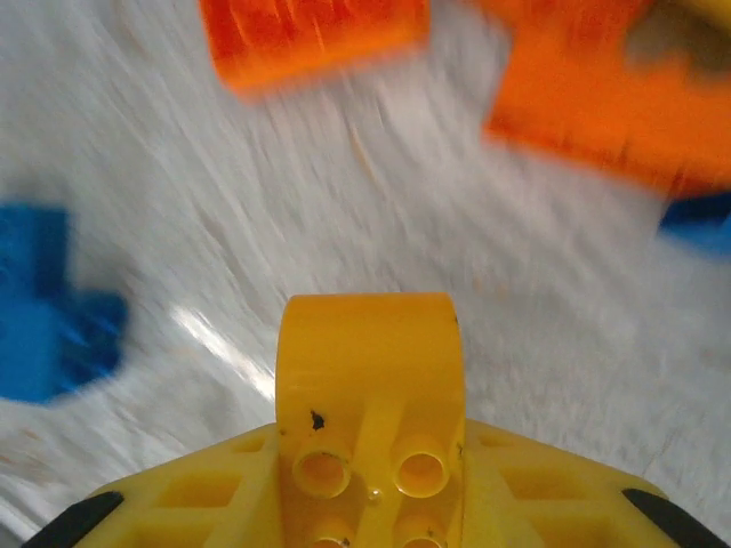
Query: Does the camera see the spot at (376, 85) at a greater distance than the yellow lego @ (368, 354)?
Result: Yes
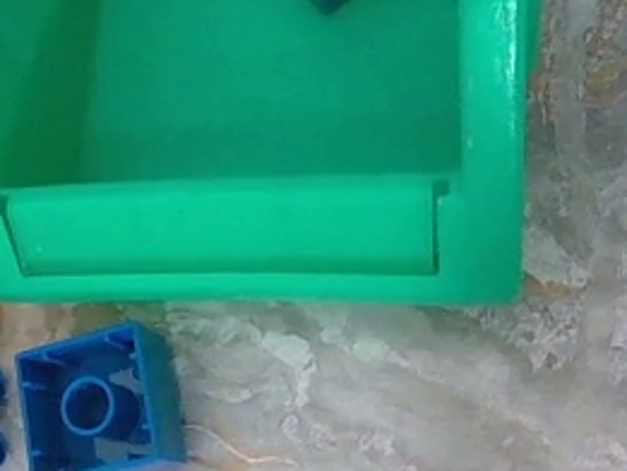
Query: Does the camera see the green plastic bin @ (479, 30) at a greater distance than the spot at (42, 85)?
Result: No
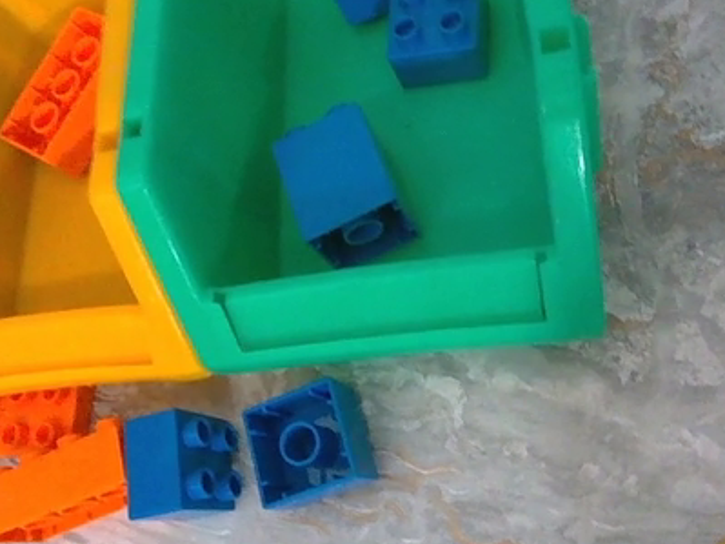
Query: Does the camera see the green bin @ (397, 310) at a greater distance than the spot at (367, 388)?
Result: No
